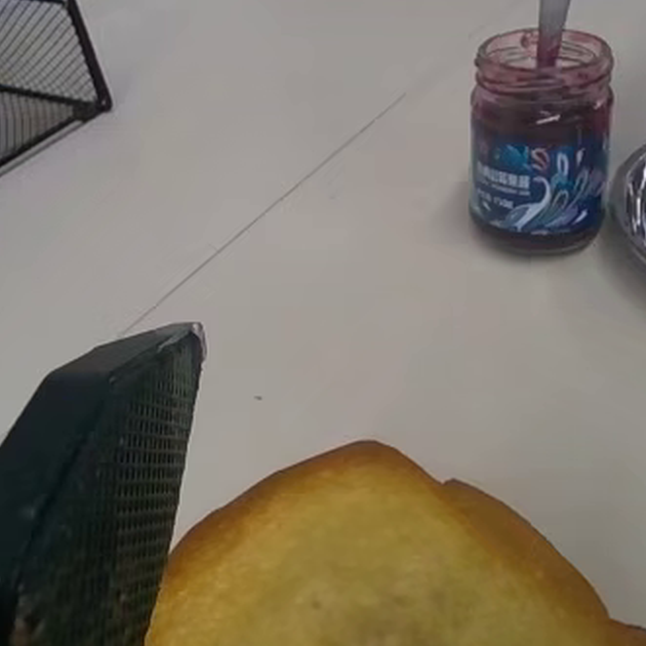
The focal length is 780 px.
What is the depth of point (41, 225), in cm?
38.4
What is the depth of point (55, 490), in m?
0.06
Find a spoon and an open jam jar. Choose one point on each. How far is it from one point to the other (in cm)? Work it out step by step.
Spoon: pixel (553, 4), depth ~ 27.9 cm
Open jam jar: pixel (541, 139), depth ~ 28.4 cm
Gap in the image plane ~ 4.8 cm
Depth gap = 28.4 - 27.9 = 0.5 cm
Straight-line distance = sqrt(gap in the image plane**2 + depth gap**2) = sqrt(4.8**2 + 0.5**2) = 4.8 cm
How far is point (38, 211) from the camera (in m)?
0.39
